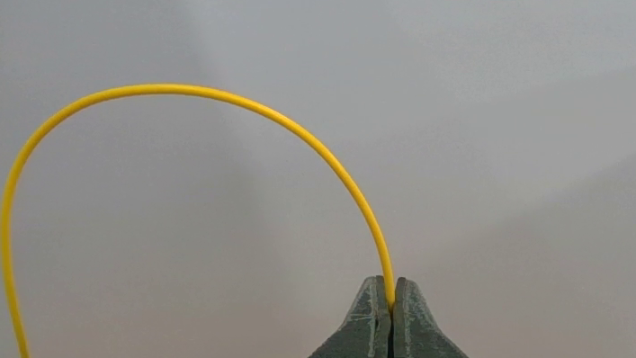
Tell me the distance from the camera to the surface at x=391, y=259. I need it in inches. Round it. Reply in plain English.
Approximately 33 in.
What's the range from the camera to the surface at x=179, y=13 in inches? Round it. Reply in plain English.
Roughly 26 in from the viewpoint.
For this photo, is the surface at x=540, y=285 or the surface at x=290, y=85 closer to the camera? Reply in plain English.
The surface at x=290, y=85 sits closer.
